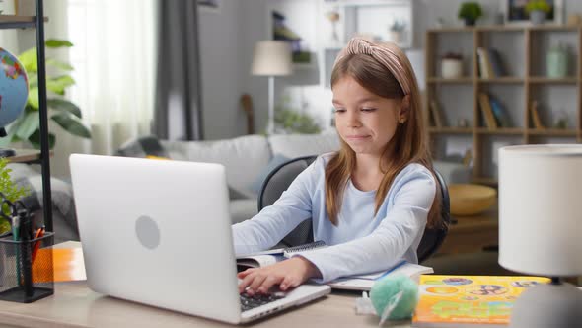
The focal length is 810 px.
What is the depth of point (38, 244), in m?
1.426
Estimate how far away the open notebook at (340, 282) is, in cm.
147.7
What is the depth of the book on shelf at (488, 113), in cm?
592.8
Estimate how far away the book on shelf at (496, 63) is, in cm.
589.1
